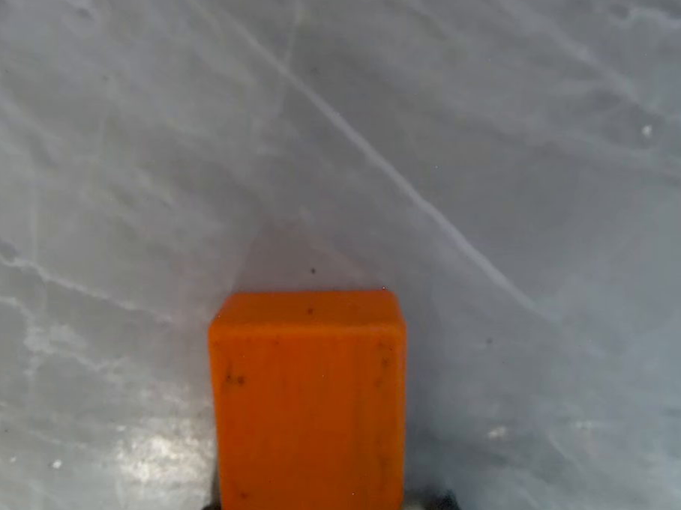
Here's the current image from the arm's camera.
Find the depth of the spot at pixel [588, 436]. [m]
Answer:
0.097 m
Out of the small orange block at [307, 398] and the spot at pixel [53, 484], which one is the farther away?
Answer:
the spot at pixel [53, 484]
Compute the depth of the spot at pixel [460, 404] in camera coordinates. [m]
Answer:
0.095 m
